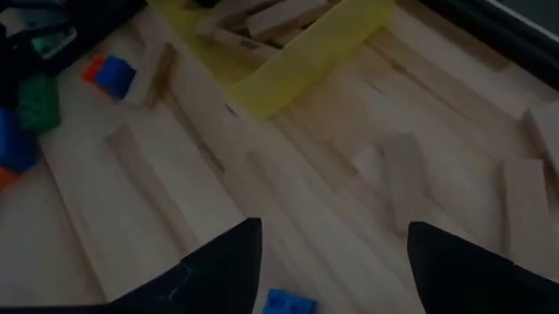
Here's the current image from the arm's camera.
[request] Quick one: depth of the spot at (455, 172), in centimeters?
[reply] 26.1 cm
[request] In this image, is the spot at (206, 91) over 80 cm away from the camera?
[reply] No
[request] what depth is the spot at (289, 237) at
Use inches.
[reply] 11.0 in
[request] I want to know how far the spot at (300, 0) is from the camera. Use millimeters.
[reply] 335 mm
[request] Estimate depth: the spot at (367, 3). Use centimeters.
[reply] 29.1 cm
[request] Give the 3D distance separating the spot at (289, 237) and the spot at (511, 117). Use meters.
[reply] 0.197 m
